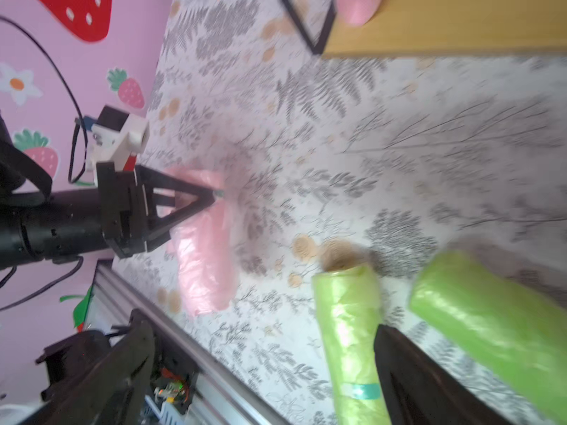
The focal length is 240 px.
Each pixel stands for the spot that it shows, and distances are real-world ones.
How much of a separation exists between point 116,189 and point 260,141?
20.3 centimetres

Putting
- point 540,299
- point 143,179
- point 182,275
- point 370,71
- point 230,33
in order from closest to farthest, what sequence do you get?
point 540,299
point 143,179
point 182,275
point 370,71
point 230,33

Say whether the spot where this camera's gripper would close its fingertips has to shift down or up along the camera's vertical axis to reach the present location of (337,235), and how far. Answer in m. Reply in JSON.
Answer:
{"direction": "up", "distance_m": 0.026}

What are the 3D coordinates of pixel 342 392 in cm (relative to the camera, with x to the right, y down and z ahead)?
(4.7, 13.9, 20.6)

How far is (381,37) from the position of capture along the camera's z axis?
0.861 ft

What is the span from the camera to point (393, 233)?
9.53 inches

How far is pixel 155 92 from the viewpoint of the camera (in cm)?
51.6

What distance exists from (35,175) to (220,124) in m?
0.268

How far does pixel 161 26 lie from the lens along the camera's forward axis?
1.887 ft

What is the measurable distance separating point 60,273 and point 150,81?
480 millimetres

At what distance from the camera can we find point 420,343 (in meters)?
0.222

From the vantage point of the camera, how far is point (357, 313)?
208 mm

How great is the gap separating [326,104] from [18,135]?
0.560m

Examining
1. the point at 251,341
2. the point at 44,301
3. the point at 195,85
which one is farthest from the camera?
the point at 44,301

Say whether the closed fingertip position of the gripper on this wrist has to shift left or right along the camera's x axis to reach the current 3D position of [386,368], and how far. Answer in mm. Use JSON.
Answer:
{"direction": "right", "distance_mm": 46}

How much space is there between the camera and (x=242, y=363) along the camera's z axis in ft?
1.016

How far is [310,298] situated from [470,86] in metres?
0.243

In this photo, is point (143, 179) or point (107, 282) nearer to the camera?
point (143, 179)

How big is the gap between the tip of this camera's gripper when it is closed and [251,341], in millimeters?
240

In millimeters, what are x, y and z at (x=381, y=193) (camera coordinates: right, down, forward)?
(97, -18, 252)

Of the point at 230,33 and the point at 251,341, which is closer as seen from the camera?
the point at 251,341

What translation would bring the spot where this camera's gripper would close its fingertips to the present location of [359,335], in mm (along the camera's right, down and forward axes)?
(71, 45, 109)

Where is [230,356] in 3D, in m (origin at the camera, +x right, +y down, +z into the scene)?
(-0.074, 0.183, 0.321)

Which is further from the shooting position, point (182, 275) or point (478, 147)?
point (182, 275)

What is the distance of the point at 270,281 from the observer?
11.97 inches

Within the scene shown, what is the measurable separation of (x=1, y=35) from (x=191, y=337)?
1.903 ft

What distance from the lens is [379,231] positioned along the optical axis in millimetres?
249
